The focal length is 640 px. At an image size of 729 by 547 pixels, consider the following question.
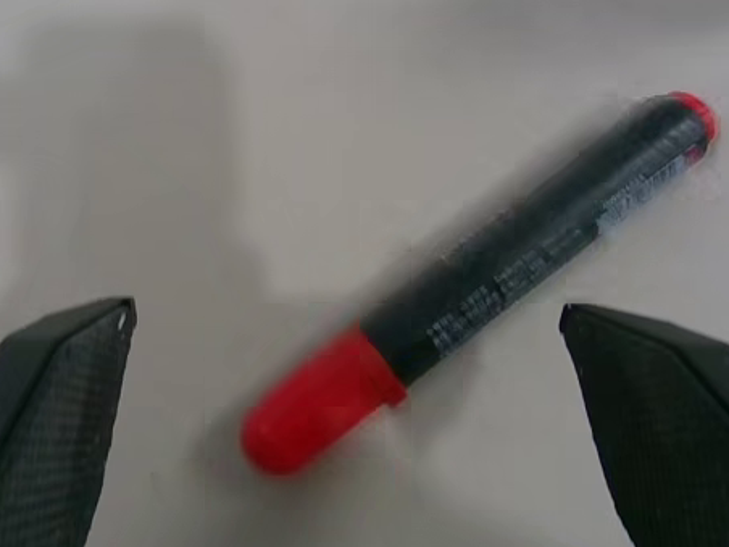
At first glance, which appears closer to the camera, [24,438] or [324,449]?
[24,438]

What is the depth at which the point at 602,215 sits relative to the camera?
15.1 centimetres

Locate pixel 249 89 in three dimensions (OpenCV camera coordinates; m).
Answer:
(-0.032, -0.051, 0.176)

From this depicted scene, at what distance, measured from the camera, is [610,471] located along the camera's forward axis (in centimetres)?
9.1

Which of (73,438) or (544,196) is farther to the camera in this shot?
(544,196)

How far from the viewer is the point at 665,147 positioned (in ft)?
0.500

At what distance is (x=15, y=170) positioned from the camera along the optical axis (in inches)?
6.92

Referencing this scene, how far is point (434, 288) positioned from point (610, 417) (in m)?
0.063

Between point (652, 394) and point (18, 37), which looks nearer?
point (652, 394)

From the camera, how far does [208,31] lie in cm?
18.1

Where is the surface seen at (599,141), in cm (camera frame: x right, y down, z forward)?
(5.6, -3.2, 15.8)

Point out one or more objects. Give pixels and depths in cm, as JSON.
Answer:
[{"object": "red marker", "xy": [479, 283], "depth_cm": 14.7}]

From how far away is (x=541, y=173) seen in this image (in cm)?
16.3

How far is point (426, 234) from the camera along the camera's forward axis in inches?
6.32

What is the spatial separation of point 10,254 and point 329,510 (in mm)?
112

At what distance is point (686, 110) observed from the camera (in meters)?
0.155

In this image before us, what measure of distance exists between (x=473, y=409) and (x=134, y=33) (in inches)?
5.61
